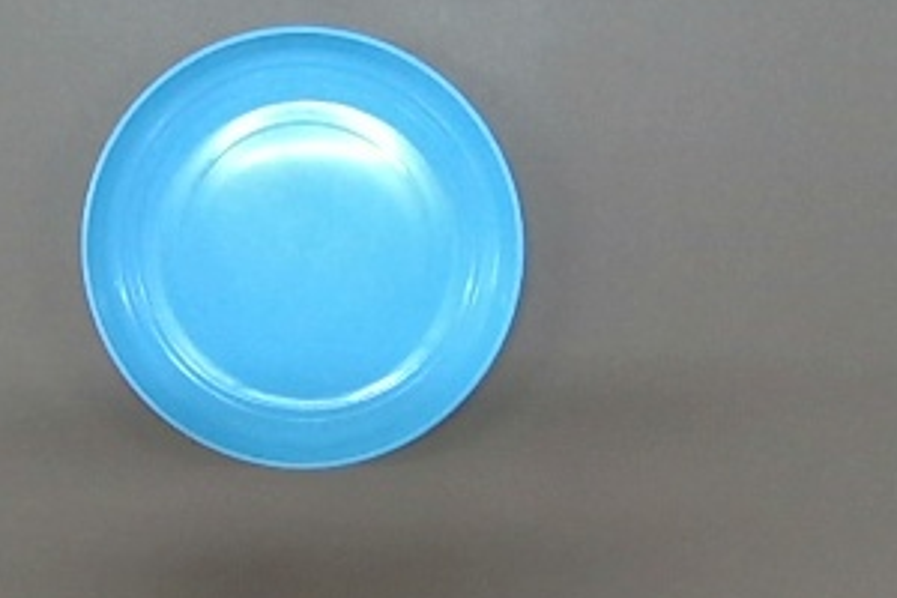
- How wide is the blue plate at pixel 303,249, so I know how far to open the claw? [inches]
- That'd be about 7.8 inches.
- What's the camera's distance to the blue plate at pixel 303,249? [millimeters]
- Roughly 534 millimeters.
